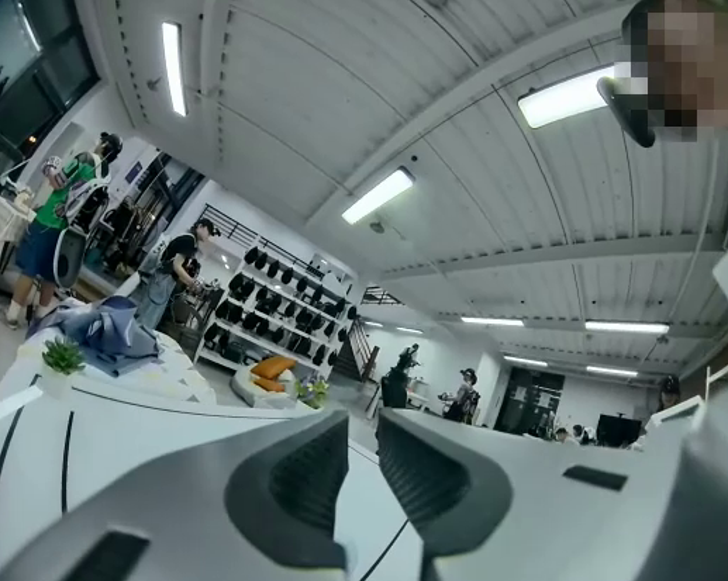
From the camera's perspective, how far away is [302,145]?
2.206 meters

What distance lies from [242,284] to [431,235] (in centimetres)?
267.2

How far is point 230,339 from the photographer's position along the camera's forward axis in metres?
2.722

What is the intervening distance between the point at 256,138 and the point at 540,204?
3.264 m

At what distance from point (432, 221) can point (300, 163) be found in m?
1.846

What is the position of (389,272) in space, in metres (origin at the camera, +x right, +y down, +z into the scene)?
(0.503, -0.368, 4.211)

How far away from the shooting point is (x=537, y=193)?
153.9 cm

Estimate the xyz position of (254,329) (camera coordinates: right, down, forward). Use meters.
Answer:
(-1.566, 0.545, 2.797)

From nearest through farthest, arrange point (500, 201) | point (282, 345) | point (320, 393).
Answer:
point (320, 393), point (500, 201), point (282, 345)

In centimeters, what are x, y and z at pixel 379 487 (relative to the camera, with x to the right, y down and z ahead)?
(3.5, 44.7, 36.8)

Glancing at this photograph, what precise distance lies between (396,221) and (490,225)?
124.0 cm

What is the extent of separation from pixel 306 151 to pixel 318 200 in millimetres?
903

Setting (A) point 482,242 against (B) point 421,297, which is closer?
(A) point 482,242

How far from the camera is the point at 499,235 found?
223.5 centimetres

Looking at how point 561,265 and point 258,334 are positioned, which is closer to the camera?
point 561,265

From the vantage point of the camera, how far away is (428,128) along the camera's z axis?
153.1cm

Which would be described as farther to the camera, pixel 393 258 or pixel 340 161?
pixel 393 258

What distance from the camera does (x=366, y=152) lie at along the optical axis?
6.622ft

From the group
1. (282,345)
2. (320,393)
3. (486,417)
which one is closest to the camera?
(320,393)

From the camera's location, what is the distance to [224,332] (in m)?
2.542

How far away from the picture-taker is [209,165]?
2833 millimetres

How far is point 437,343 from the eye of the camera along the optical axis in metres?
4.676

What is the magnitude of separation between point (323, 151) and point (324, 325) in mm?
2484
